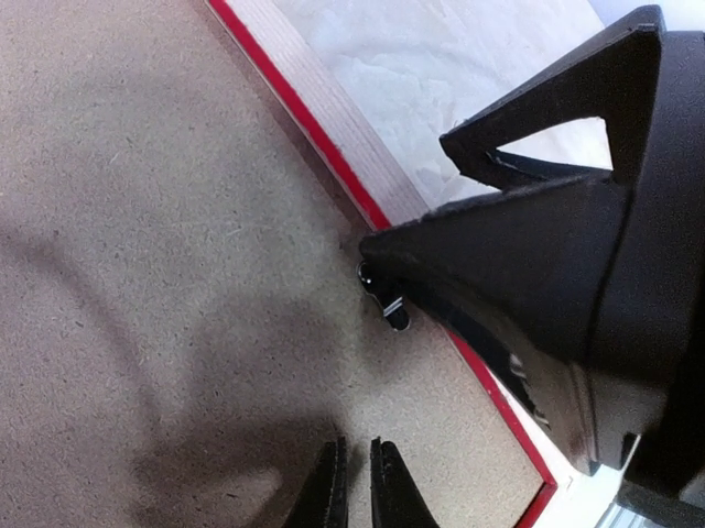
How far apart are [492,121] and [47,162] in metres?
0.117

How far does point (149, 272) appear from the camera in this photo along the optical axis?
0.084 m

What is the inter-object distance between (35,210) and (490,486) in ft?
0.544

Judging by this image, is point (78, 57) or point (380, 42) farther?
point (380, 42)

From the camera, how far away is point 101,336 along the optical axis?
76 millimetres

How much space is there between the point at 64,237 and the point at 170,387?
4.5cm

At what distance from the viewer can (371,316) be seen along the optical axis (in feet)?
0.359

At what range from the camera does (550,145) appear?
0.191 metres

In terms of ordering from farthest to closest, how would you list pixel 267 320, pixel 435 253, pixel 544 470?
1. pixel 544 470
2. pixel 267 320
3. pixel 435 253

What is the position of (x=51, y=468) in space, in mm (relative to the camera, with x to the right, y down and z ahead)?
(-71, 48, 63)

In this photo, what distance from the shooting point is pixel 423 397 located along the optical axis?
0.113m

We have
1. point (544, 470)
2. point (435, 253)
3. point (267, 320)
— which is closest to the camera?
point (435, 253)

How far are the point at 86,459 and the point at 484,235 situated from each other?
9.7 centimetres

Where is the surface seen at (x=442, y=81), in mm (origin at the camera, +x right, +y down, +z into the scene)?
(40, -82, 159)

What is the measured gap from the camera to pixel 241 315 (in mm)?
93

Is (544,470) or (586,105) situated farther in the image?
(544,470)

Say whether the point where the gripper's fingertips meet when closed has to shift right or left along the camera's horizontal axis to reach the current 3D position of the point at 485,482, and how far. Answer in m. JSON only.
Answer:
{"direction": "right", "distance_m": 0.046}

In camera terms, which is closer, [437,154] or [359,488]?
[359,488]

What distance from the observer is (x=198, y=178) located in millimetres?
94

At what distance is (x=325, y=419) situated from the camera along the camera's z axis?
98mm

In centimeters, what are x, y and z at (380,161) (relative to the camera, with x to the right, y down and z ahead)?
(0.8, -3.0, 11.0)

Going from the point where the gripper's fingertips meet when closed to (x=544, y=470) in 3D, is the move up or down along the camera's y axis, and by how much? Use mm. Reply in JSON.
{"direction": "down", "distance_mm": 35}

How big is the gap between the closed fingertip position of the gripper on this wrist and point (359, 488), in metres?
0.014

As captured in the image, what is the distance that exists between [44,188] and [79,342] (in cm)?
3.9

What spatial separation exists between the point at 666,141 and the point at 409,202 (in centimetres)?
8.0

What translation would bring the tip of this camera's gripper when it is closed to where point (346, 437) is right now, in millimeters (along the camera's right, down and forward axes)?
(-3, -3, 6)

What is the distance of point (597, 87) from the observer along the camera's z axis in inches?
2.61
